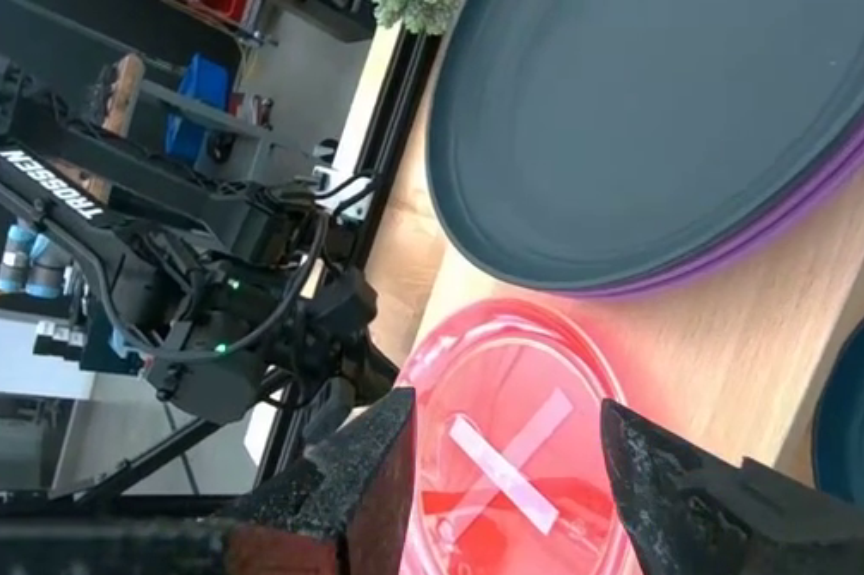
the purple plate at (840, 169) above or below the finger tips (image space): above
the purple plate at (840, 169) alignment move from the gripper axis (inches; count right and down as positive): [3.7, -1.6]
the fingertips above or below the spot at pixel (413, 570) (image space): above
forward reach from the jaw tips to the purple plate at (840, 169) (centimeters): 5.4
